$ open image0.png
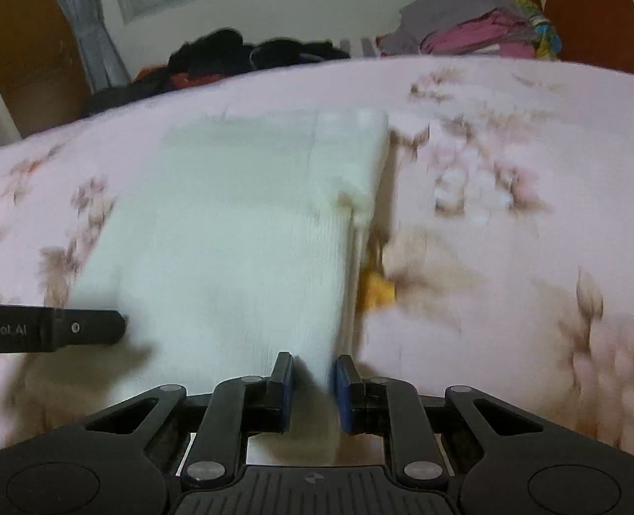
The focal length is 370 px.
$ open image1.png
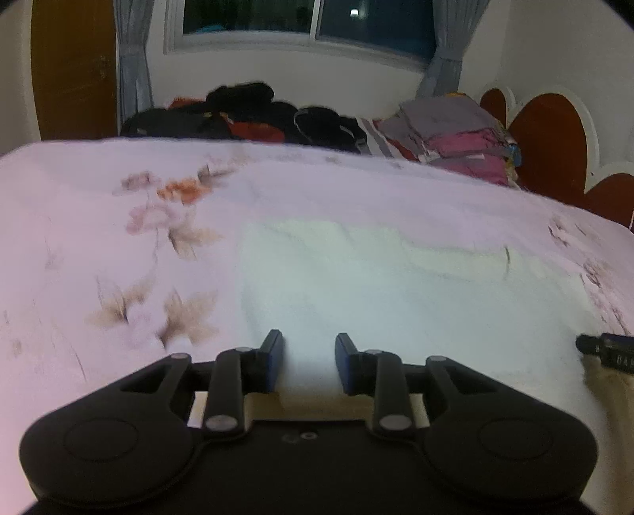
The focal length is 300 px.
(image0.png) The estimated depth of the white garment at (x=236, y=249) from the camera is 18 cm.
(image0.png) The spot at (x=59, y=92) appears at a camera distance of 176 cm.
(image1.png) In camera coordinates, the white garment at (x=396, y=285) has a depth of 23 cm.
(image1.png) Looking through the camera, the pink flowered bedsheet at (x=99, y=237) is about 22 cm away.
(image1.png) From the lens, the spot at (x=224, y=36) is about 127 cm away.
